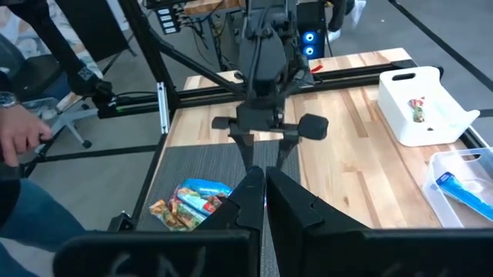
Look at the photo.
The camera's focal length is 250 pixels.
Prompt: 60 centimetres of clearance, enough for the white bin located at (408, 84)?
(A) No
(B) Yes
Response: B

